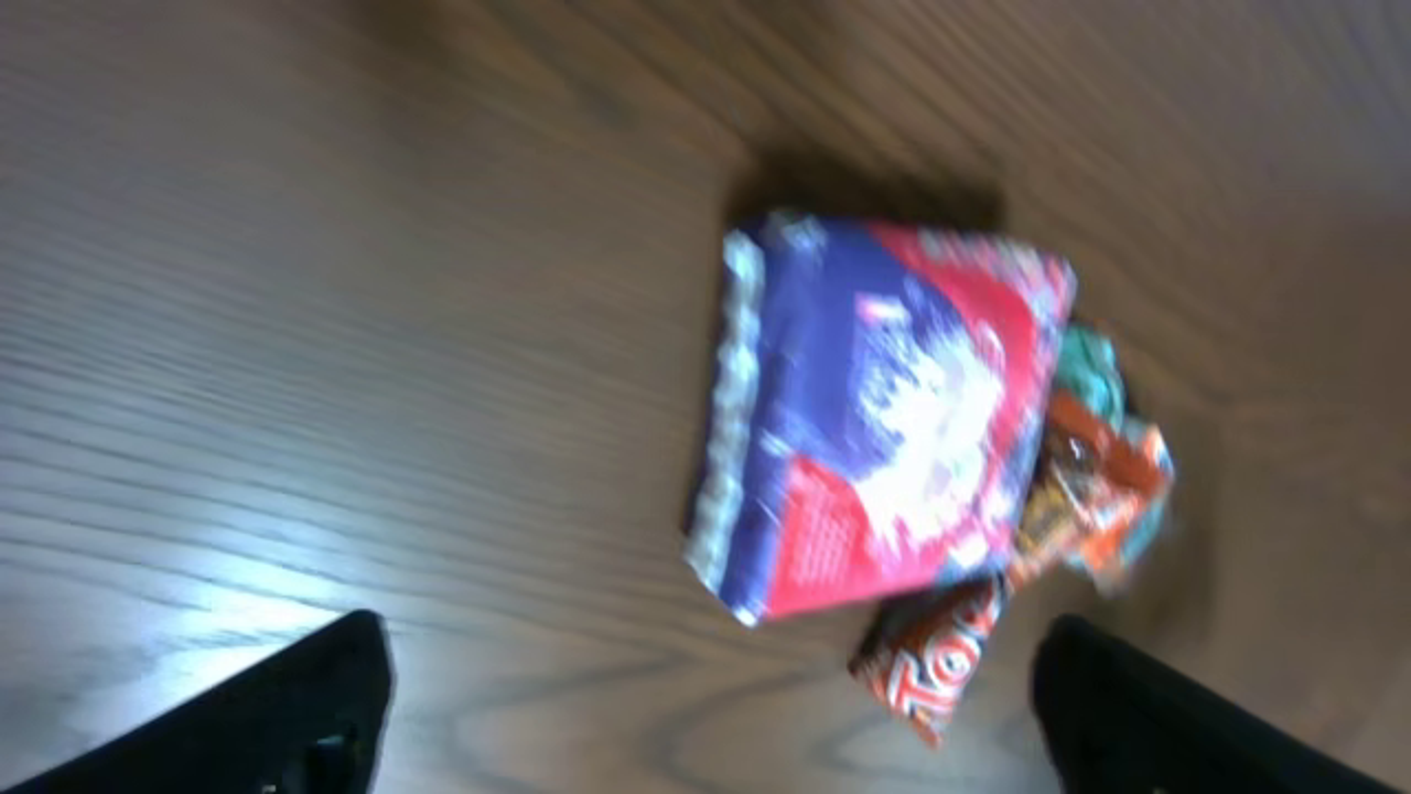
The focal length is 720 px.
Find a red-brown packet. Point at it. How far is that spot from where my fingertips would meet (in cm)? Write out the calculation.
Where the fingertips would meet: at (703, 652), depth ≈ 9.5 cm
Red-brown packet: at (913, 662), depth ≈ 32.1 cm
Ahead = object depth - fingertip depth = 32.1 - 9.5 = 22.6 cm
Right of the fingertips ≈ 9.2 cm
Down from the fingertips ≈ 8.5 cm
Total distance = √(ahead² + right² + down²) = √(22.6² + 9.2² + 8.5²) = 25.8 cm
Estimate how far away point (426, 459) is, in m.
0.229
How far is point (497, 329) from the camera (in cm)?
22.8
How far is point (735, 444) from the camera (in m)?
0.238
